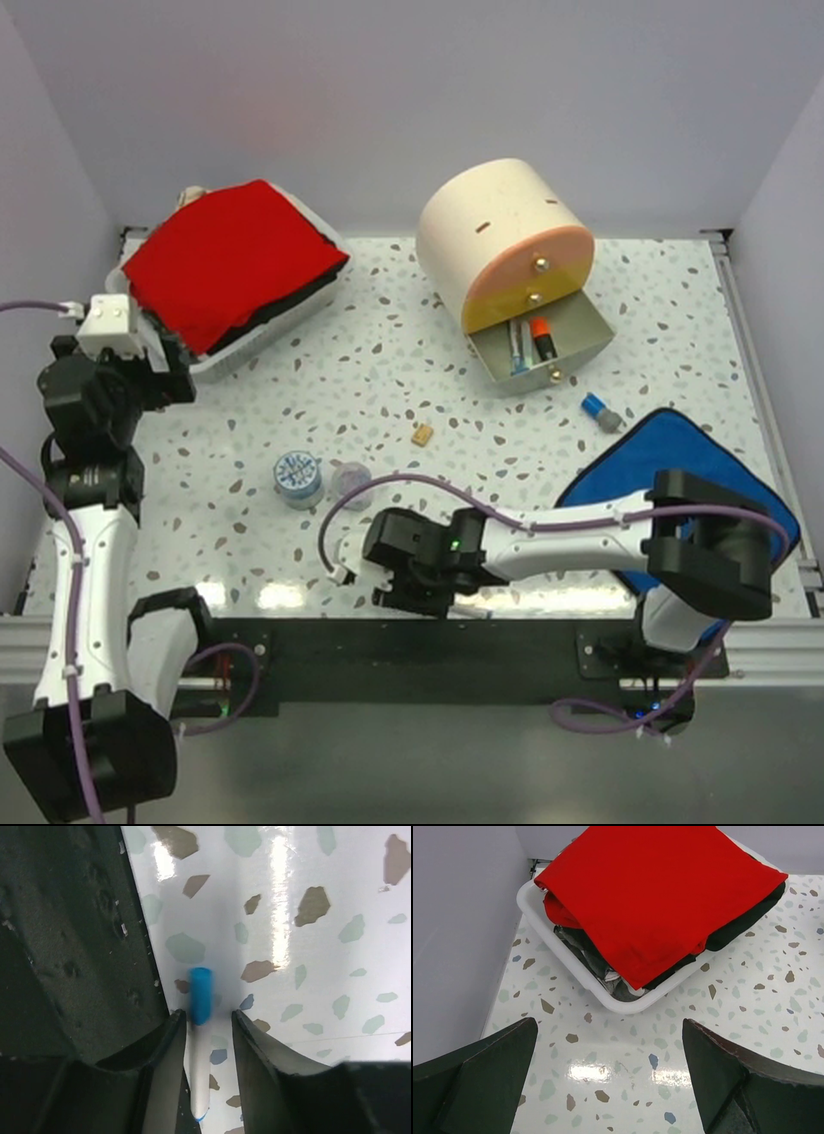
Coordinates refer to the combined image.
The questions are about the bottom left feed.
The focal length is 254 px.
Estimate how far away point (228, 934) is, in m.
0.127
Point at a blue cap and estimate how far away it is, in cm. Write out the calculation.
Location: (200, 994)
Edges: (189, 995), (213, 995)
Apparent size = 213 − 189 = 24 px
True size ≈ 1.3 cm
Distance from the camera = focal length × true size / apparent size = 254 × 1.3 / 24 = 13.8 cm
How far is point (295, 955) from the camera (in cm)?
13.2
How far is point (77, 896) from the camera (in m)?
0.115
